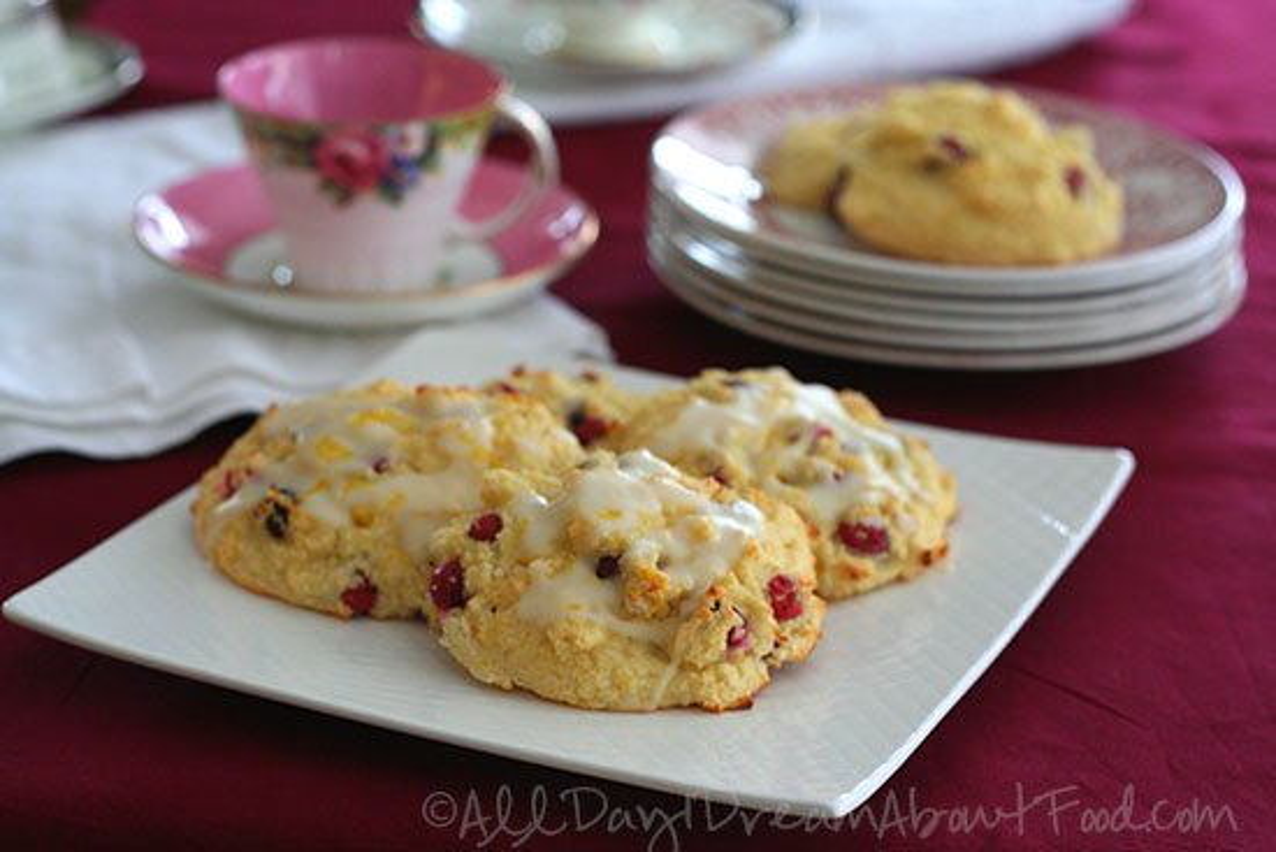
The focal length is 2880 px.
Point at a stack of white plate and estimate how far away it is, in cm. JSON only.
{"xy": [926, 295], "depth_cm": 76.4}
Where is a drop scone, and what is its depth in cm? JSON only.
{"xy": [627, 590], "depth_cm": 60.9}
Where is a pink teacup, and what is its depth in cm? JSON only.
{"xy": [374, 154], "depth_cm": 79.8}
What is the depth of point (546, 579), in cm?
61.2
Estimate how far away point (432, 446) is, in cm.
65.2
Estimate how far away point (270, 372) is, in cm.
76.7
